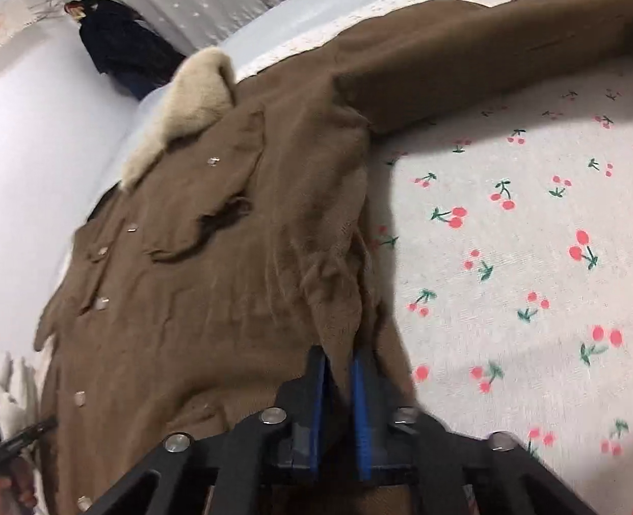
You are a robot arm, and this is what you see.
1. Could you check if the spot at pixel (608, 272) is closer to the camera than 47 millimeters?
no
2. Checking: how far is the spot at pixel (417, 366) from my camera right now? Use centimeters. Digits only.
11.9
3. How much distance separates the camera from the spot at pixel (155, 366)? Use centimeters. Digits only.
18.9
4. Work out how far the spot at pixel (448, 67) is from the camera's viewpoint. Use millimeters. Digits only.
150
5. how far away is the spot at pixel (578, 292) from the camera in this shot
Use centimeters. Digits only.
9.5
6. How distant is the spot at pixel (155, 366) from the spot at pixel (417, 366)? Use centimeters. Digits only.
17.2
